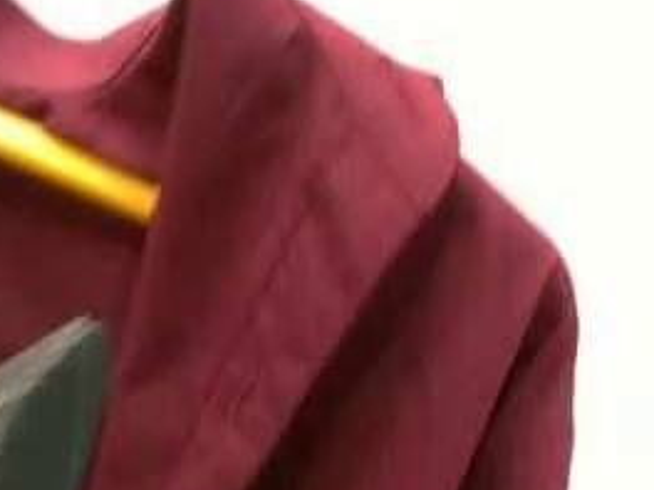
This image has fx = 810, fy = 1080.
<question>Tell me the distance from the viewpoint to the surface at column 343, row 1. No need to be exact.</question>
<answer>About 710 millimetres.</answer>
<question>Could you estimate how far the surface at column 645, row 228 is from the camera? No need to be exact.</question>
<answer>About 662 millimetres.</answer>
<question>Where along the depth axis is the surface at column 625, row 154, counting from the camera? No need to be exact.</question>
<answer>About 658 millimetres.</answer>
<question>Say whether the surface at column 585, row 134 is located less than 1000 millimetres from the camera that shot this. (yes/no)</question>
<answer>Yes.</answer>
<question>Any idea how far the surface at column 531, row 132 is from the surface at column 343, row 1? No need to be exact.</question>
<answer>About 181 millimetres.</answer>
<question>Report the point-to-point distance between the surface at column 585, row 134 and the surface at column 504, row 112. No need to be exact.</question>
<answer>About 68 millimetres.</answer>
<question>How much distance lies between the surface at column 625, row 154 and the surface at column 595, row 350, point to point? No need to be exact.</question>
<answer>About 125 millimetres.</answer>
